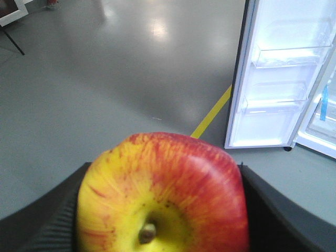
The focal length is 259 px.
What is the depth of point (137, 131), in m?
1.747
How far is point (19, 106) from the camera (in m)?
2.007
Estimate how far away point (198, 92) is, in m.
1.980
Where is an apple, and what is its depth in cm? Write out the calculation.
Location: (163, 194)
Edge pixels: (79, 192), (243, 192)
Span in the image = 243 - 79 = 164 px
True span ≈ 5.9 cm
Distance from the camera = focal length × true span / span in the image = 259 × 5.9 / 164 = 9.3 cm
